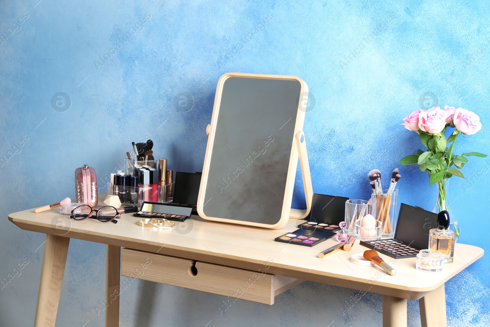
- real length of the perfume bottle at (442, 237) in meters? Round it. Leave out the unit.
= 0.1
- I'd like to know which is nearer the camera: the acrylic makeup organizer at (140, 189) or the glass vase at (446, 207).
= glass vase
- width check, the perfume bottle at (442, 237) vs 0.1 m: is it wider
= No
